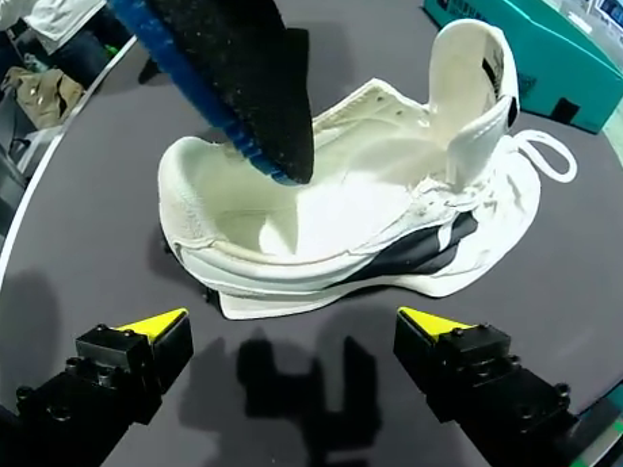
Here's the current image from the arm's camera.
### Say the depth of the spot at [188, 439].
roughly 15.3 cm

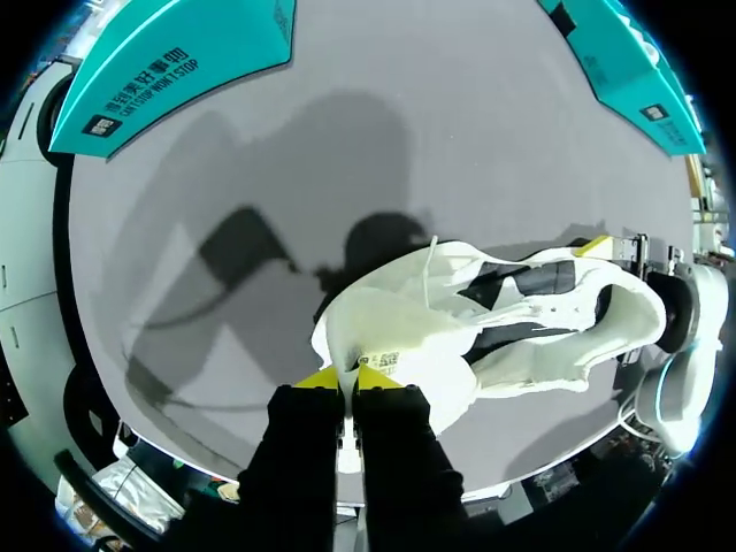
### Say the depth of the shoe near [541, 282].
roughly 18.5 cm

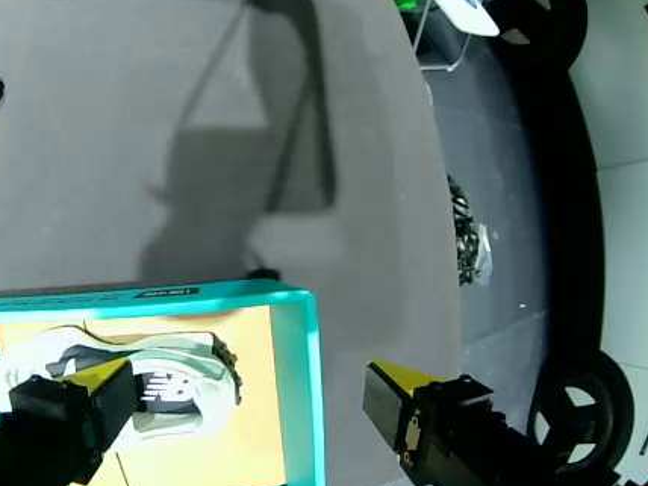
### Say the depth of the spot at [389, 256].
roughly 41.0 cm

